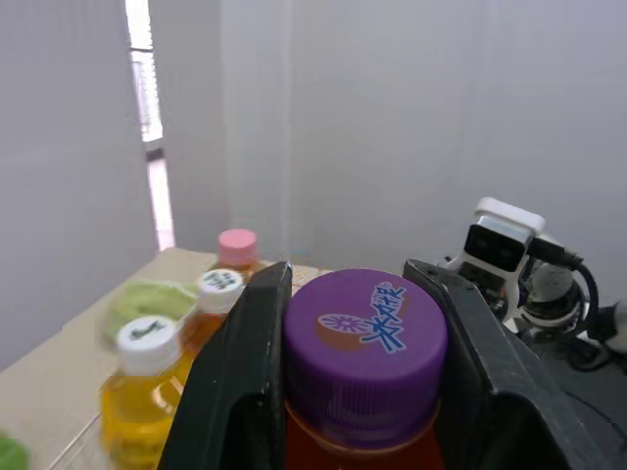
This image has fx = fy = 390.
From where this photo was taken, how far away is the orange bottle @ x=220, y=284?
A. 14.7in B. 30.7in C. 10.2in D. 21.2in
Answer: C.
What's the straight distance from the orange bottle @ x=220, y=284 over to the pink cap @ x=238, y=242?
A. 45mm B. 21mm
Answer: A.
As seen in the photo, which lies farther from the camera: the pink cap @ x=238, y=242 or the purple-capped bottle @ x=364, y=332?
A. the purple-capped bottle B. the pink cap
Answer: B.
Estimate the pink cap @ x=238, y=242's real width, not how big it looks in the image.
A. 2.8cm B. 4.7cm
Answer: A.
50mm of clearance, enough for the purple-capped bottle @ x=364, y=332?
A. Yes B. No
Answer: A.
